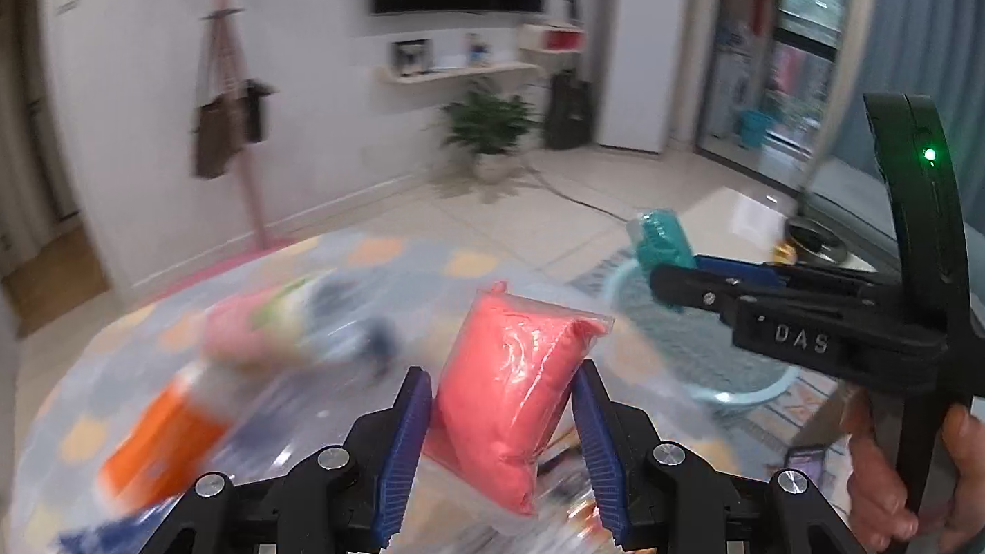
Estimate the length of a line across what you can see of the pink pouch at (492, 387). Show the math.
Actual size ≈ 3.7 cm
Endpoints: (443, 367), (561, 416)
Size in the image = √((561 − 443)² + (416 − 367)²) = 128 px
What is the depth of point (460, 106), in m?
1.97
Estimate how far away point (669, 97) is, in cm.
248.1
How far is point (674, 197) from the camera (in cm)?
228.3
